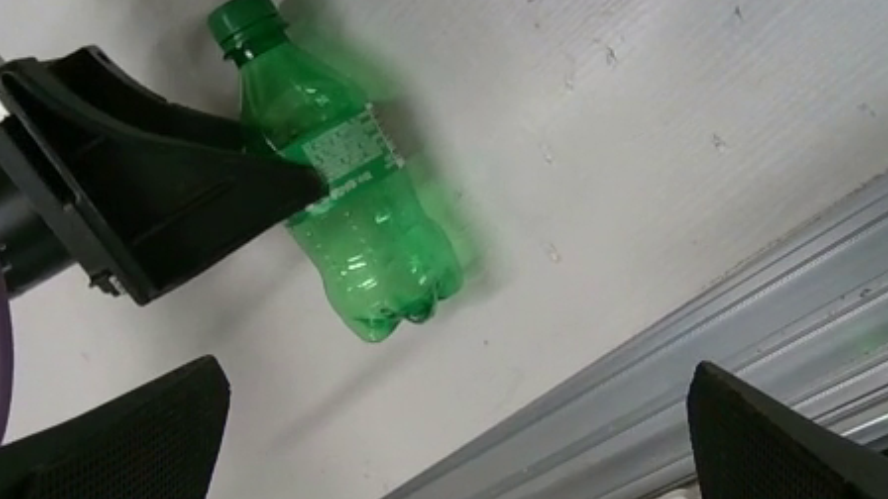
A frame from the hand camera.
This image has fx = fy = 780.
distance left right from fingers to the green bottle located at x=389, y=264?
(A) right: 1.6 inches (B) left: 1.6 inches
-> B
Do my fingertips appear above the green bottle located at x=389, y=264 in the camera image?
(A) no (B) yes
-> A
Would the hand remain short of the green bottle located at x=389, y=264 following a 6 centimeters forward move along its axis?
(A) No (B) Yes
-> B
